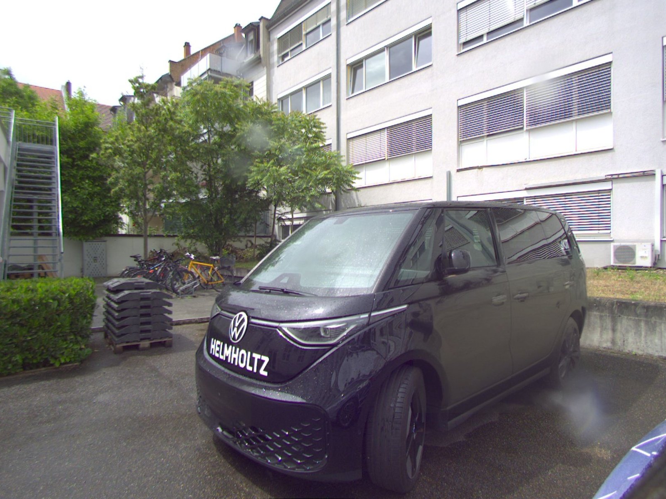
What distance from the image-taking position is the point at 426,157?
1483cm

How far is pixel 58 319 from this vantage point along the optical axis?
4.97 m

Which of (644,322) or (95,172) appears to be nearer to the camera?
(644,322)

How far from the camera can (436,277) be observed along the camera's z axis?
2991 mm

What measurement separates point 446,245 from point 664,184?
960 cm

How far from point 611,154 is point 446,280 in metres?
9.92

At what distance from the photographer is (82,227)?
52.2ft

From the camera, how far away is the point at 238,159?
14535mm

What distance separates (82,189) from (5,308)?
13.1 m

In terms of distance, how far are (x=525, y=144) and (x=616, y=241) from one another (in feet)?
11.8

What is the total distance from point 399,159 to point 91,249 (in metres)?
12.6

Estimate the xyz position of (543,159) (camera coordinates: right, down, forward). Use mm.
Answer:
(5809, -2417, 11723)

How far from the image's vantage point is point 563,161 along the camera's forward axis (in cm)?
1136

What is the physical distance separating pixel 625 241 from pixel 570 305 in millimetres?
6528

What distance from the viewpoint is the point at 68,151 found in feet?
52.6

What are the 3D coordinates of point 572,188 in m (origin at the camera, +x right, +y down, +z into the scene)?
(6.32, -1.57, 11.26)

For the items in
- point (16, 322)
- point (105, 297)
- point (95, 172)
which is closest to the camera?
point (16, 322)

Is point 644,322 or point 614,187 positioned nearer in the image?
point 644,322

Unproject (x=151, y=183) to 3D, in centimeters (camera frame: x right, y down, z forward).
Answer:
(-595, -208, 1326)

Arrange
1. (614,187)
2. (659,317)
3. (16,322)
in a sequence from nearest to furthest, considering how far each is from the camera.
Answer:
(16,322)
(659,317)
(614,187)

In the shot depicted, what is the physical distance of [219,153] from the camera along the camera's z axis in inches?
578

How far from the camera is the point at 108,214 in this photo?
1663 cm

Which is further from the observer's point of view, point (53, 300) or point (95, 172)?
point (95, 172)
